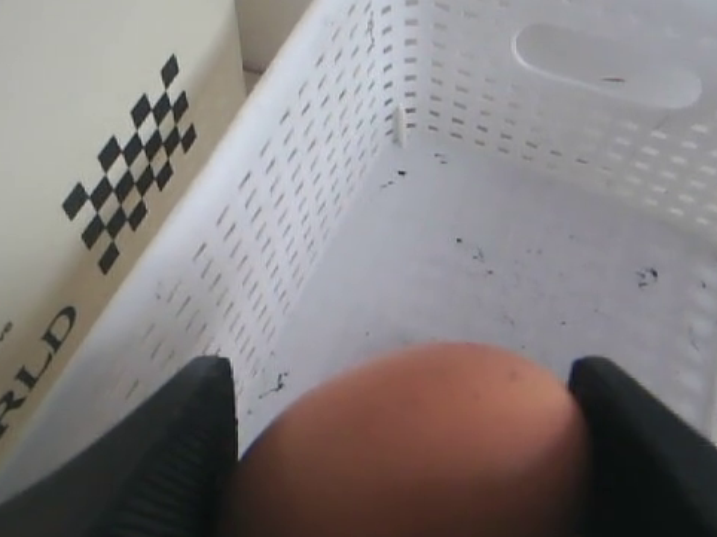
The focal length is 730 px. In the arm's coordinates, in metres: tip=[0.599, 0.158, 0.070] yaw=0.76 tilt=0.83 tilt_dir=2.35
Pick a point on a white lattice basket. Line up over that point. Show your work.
White lattice basket: at (594, 249)
Where the gripper would land: (406, 411)
Offset right in the image ≈ 0.063 m
Offset up in the image ≈ 0.074 m
Image right, in the arm's axes = (cos(yaw), sin(yaw)) = (cos(0.76), sin(0.76)) = (0.725, 0.689)
Image up, in the arm's axes = (-sin(yaw), cos(yaw)) = (-0.689, 0.725)
Move = offset right × image right + offset up × image up = 0.063 × (0.725, 0.689) + 0.074 × (-0.689, 0.725) = (-0.005, 0.097) m
Goal = tip + move = (0.599, 0.158) + (-0.005, 0.097) = (0.594, 0.255) m
Distance to move = √((-0.005)² + 0.097²) = 0.097 m
Lined up already (within 0.02 m)? 0.097 ≥ 0.02, so no
